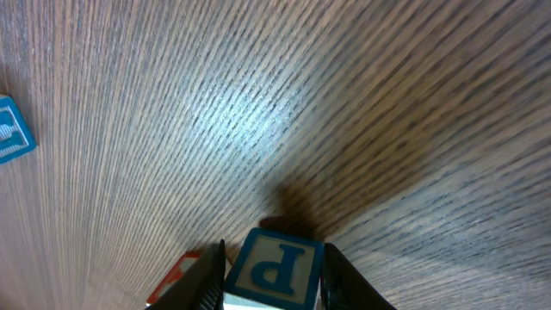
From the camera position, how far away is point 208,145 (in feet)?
0.33

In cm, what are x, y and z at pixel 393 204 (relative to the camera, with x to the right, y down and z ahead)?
(3.7, 1.5, 8.5)

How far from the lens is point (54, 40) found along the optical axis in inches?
4.08

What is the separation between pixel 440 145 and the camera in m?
0.07

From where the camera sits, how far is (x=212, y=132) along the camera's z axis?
98mm

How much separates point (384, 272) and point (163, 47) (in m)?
0.11

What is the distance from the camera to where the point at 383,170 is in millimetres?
80

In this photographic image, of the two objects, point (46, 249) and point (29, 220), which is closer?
point (29, 220)

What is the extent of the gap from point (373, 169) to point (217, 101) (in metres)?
0.05

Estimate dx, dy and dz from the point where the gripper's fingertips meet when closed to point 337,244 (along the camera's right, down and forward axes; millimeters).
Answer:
(24, -1, 8)

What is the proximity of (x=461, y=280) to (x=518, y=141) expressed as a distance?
51 millimetres

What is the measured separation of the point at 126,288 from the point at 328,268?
0.20 meters

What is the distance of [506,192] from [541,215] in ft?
0.03

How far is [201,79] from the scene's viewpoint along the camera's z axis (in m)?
0.09

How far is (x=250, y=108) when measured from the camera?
87mm

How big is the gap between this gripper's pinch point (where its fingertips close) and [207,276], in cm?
3.0

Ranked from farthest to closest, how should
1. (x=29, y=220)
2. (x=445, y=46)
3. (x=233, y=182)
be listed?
(x=29, y=220), (x=233, y=182), (x=445, y=46)

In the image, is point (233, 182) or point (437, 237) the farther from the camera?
point (233, 182)

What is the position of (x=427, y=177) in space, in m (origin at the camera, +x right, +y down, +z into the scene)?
(0.043, 0.007, 0.077)

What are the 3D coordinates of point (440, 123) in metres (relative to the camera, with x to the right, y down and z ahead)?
(0.041, -0.008, 0.069)

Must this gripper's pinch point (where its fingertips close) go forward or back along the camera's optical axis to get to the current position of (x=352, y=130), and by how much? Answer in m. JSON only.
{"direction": "back", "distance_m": 0.017}

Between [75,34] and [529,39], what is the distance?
0.426 ft

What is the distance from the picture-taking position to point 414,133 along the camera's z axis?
72 mm

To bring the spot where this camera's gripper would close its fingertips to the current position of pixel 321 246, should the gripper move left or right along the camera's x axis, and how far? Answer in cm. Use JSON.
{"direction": "right", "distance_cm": 1.8}

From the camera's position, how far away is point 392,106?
0.07 metres

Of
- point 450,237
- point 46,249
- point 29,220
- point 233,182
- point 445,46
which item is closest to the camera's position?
point 445,46
